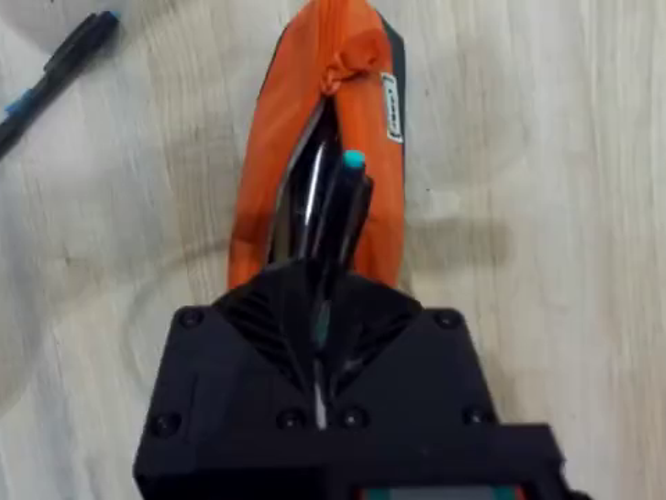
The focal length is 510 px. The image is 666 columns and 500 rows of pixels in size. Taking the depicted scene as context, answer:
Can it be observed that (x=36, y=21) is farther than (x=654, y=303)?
No

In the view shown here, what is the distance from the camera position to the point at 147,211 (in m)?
0.321

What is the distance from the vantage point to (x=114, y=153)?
1.038 feet

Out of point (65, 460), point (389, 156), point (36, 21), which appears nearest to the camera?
point (389, 156)

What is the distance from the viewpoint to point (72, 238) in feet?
1.051

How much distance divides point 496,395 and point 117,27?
34.0cm

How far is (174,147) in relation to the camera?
0.318 metres

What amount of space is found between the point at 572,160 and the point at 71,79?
0.322m

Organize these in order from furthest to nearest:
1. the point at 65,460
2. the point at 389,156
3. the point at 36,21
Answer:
1. the point at 65,460
2. the point at 36,21
3. the point at 389,156

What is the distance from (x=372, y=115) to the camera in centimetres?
23.3

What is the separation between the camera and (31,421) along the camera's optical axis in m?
0.332

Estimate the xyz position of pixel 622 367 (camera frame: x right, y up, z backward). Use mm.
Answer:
(194, -79, -348)

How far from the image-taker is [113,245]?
1.057ft

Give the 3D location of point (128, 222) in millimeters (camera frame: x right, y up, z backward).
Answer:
(-132, 17, -321)

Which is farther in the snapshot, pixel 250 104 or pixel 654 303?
pixel 654 303

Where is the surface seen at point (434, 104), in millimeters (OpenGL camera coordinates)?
(65, 92, -324)

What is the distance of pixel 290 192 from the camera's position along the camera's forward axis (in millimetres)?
233

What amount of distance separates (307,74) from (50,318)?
0.232 m

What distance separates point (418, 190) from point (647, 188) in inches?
5.89

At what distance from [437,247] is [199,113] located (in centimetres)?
17.5

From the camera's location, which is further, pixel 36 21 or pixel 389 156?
pixel 36 21

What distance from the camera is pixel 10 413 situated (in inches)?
13.01

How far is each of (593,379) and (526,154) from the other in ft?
0.517
